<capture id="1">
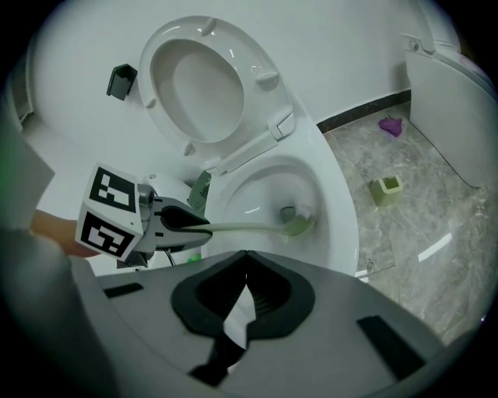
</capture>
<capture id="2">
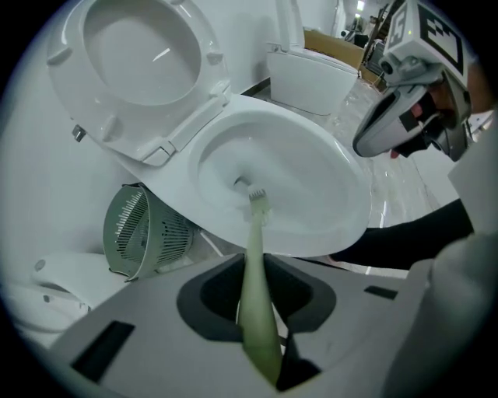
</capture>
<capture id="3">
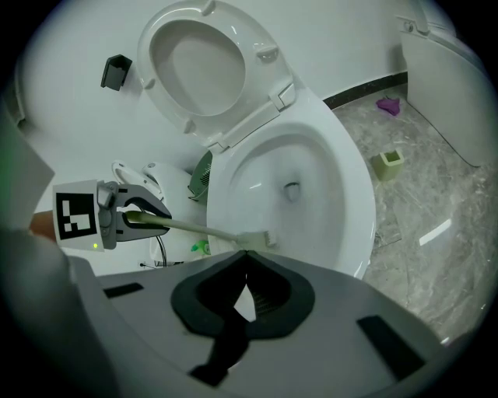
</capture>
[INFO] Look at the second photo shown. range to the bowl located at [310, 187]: 31.5 centimetres.
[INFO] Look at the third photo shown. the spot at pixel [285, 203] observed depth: 43.2 centimetres.
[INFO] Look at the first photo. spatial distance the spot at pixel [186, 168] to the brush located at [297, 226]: 99.0 centimetres.
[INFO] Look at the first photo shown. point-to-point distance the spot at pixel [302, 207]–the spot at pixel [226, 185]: 25.5 centimetres.
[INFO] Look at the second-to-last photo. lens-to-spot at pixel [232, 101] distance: 29.7 centimetres.
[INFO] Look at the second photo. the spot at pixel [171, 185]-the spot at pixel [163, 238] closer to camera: The spot at pixel [171, 185].
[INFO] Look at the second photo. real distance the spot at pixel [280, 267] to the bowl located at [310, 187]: 29.3 centimetres.
